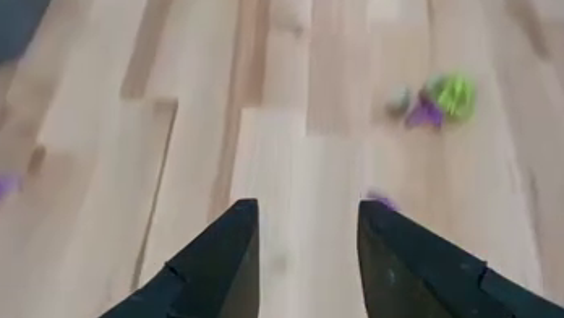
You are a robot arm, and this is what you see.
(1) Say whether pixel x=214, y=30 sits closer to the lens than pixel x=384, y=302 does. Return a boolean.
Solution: false
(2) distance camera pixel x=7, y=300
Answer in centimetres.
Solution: about 27.9 cm
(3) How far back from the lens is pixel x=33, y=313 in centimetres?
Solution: about 27.6 cm
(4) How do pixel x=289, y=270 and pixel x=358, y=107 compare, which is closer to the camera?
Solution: pixel x=289, y=270
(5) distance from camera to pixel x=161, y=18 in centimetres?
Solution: about 40.0 cm
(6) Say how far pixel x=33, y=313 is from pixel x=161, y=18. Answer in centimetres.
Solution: about 23.1 cm
